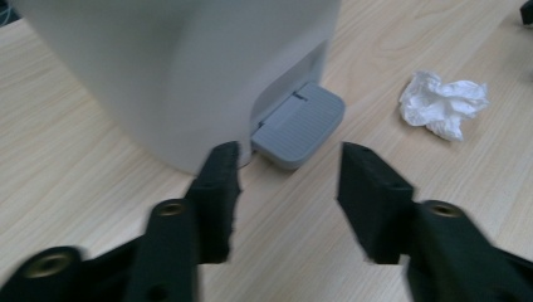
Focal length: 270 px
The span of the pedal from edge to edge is 0.042 m.
